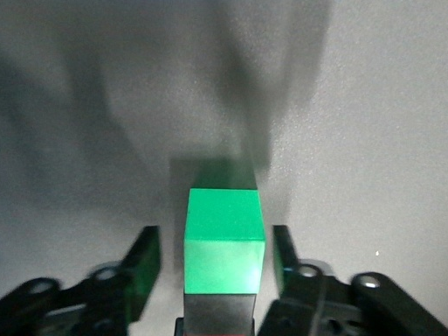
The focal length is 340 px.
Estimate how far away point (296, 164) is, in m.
0.16
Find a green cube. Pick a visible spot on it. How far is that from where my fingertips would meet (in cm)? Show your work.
Where the fingertips would meet: pixel (216, 258), depth: about 16.4 cm
Green cube: pixel (224, 234), depth: about 13.3 cm
Ahead = object depth - fingertip depth = 13.3 - 16.4 = -3.1 cm
Right of the fingertips: about 0.5 cm
Down from the fingertips: about -2.1 cm
Total distance = sqrt(ahead^2 + right^2 + down^2) = sqrt((-3.1)^2 + 0.5^2 + (-2.1)^2) = 3.8 cm
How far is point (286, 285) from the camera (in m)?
0.11
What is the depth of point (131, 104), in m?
0.14
